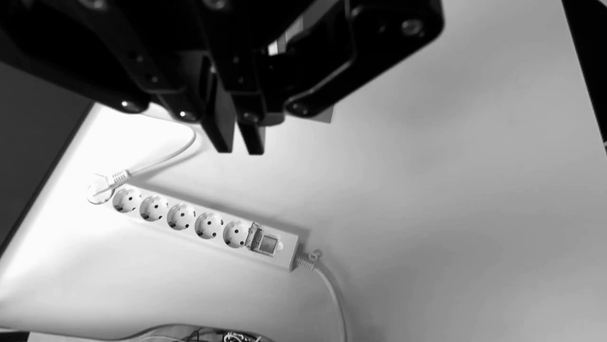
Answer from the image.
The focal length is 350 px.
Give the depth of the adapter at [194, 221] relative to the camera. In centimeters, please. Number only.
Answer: 49.0
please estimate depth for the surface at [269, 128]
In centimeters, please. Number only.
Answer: 59.9
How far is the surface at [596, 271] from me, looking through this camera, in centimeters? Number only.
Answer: 50.2
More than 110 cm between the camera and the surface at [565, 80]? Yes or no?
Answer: No.
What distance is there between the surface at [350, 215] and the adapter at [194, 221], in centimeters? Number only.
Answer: 23.0
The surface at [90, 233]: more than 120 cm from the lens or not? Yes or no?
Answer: No.
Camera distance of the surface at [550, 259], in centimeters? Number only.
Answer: 50.9
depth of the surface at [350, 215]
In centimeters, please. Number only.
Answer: 53.5
